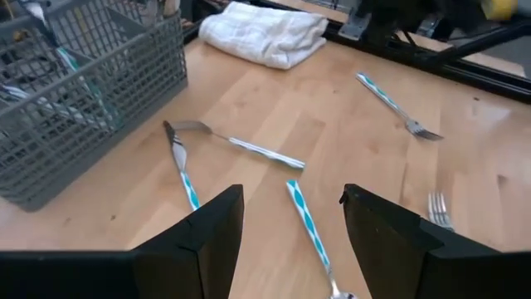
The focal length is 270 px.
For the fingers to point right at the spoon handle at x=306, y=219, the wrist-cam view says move down.
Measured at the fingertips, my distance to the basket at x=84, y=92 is 31.3 centimetres.
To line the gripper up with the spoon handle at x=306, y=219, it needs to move 3.8 centimetres to the right.
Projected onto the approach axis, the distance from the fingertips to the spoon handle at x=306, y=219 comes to 18.9 centimetres.
